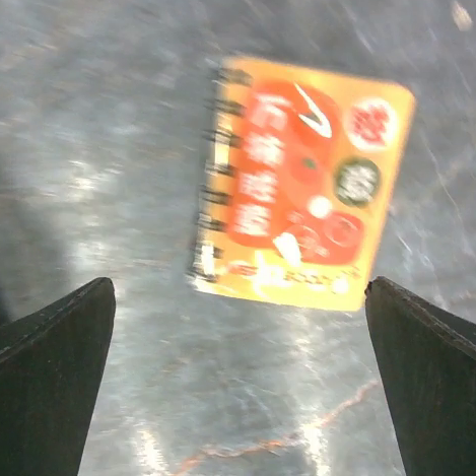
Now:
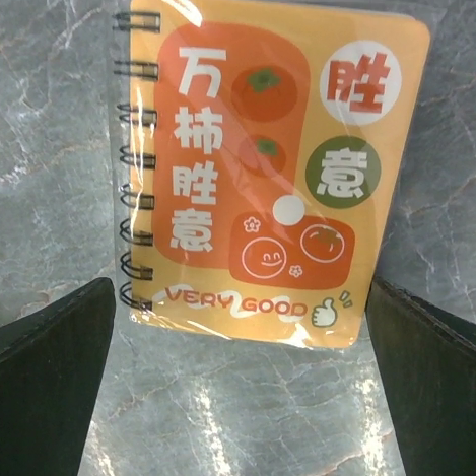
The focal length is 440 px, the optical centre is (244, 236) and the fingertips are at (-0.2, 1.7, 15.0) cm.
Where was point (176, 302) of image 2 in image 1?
[235, 274]
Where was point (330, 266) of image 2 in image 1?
[346, 248]
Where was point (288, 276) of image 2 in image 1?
[317, 255]
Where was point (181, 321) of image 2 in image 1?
[237, 289]
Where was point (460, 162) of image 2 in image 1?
[427, 177]
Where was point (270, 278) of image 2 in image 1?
[304, 257]
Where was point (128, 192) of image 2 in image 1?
[207, 191]
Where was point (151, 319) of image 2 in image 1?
[214, 288]
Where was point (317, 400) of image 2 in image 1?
[324, 356]
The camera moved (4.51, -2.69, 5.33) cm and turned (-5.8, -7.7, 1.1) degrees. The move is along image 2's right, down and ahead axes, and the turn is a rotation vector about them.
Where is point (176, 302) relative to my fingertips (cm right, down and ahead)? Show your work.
Same point in image 1: (235, 274)
Lens distortion: small
Without the rotation = (235, 274) rotated by (5.8, 7.7, -1.1) degrees = (295, 229)
Disparity in x = 295 - 176 = 119 px
Pixels from centre = 295 - 244 = 51 px
Depth = (focal length × move right - pixels from centre × move ahead) / disparity = (440 × 4.51 - 51 × 5.33) / 119 = (1984.4 - 271.83) / 119 = 1712.57 / 119 = 14.4 cm
Right of the camera = (x - centre x) × depth / focal length = (176 - 244) × 14.4 / 440 = -2.2 cm
Down from the camera = (y - centre y) × depth / focal length = (302 - 236) × 14.4 / 440 = 2.2 cm
From the fingertips = (right, down, depth) - fingertips = (-2.2, 2.2, 14.4) - (-0.2, 1.7, 15.0) = (-2.0, 0.5, -0.6) cm
Is that point where the fingertips would close? maybe
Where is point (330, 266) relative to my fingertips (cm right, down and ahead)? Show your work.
Same point in image 1: (346, 248)
Lens distortion: small
Without the rotation = (346, 248) rotated by (5.8, 7.7, -1.1) degrees = (411, 200)
Disparity in x = 411 - 330 = 81 px
Pixels from centre = 411 - 244 = 167 px
Depth = (focal length × move right - pixels from centre × move ahead) / disparity = (440 × 4.51 - 167 × 5.33) / 81 = (1984.4 - 890.11) / 81 = 1094.29 / 81 = 13.5 cm
Right of the camera = (x - centre x) × depth / focal length = (330 - 244) × 13.5 / 440 = 2.6 cm
Down from the camera = (y - centre y) × depth / focal length = (266 - 236) × 13.5 / 440 = 0.9 cm
From the fingertips = (right, down, depth) - fingertips = (2.6, 0.9, 13.5) - (-0.2, 1.7, 15.0) = (2.8, -0.8, -1.5) cm
Is that point where the fingertips would close? maybe
